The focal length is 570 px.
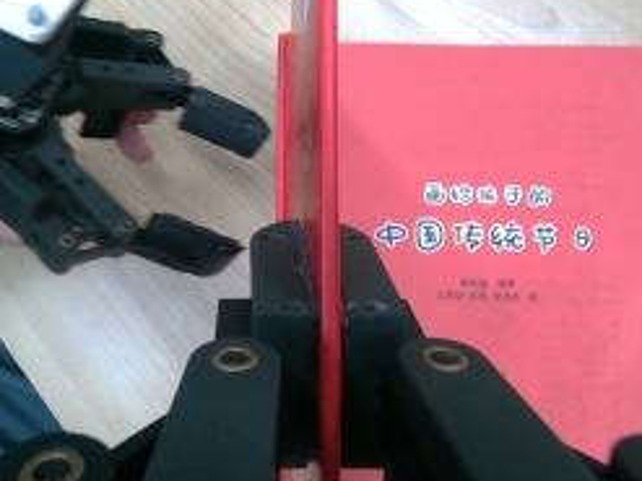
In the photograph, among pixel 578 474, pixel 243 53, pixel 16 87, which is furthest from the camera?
pixel 243 53

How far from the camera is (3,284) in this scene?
13.85 inches

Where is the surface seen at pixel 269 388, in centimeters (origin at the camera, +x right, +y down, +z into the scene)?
(-0.6, 1.7, 6.5)

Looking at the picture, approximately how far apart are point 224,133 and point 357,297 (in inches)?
7.51

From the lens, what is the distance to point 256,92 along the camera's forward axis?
0.316 meters

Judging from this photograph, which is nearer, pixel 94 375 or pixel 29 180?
pixel 29 180

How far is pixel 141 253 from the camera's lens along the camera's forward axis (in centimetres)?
21.5

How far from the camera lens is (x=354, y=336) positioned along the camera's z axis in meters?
0.080

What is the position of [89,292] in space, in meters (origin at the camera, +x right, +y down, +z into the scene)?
(-0.143, 0.032, 0.335)

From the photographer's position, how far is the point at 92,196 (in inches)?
7.79

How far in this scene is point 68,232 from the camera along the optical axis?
191 millimetres

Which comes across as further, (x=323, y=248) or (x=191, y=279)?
(x=191, y=279)

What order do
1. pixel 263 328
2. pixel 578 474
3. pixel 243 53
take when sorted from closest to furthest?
1. pixel 578 474
2. pixel 263 328
3. pixel 243 53

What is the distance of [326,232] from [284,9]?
268mm

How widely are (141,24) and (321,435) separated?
0.324 meters

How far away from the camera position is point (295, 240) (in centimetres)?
10.8

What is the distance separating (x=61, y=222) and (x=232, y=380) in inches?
6.00

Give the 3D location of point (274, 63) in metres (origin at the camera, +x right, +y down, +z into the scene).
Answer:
(-0.027, -0.099, 0.315)

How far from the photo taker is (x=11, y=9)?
14.7cm

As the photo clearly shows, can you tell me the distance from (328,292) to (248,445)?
2.8 cm

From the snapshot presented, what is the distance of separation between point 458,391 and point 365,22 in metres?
0.272

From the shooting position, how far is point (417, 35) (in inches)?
11.70

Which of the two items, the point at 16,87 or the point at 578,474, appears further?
the point at 16,87
